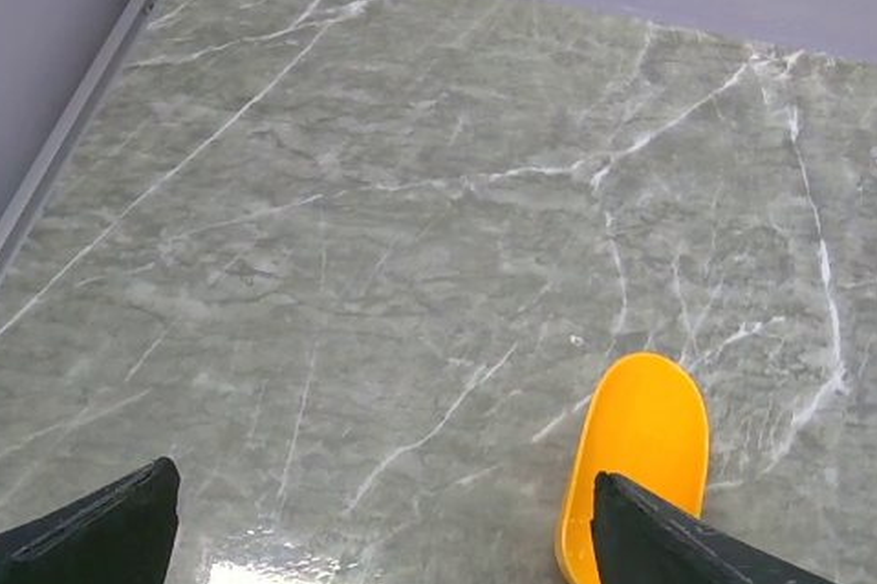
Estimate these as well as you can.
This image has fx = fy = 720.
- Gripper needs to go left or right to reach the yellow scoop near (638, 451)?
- right
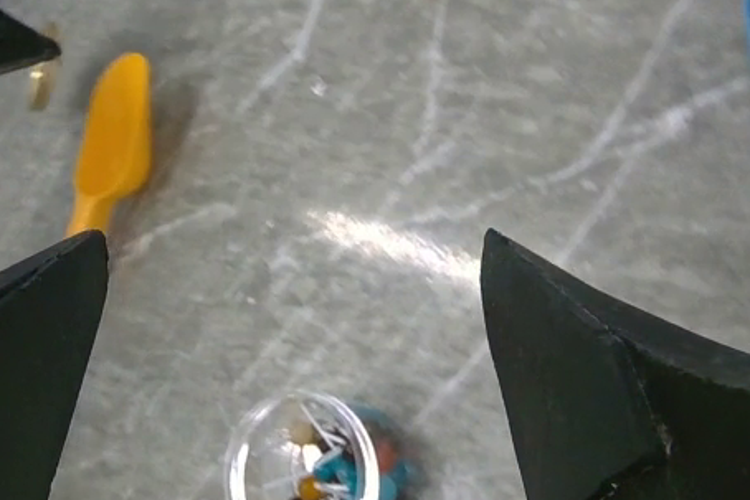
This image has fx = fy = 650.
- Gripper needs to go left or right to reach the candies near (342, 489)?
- right
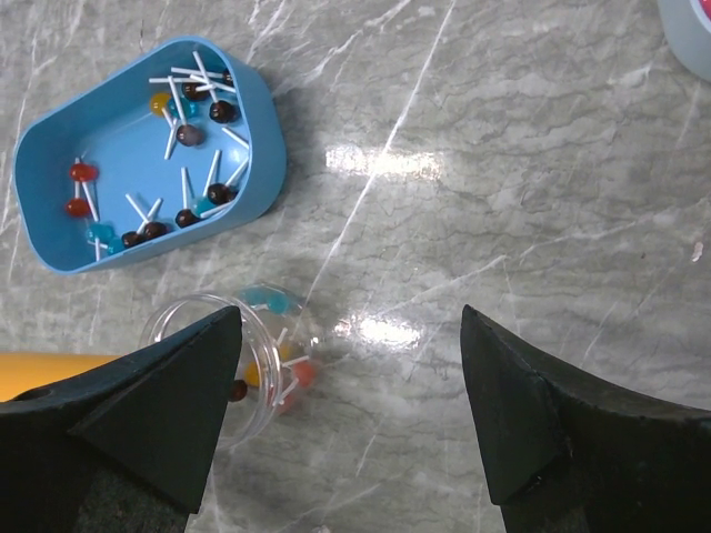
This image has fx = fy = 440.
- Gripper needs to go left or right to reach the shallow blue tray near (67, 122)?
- left
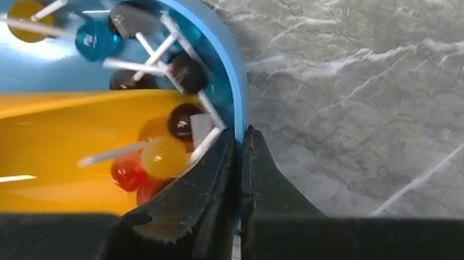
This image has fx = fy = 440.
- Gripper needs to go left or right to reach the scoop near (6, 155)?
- left
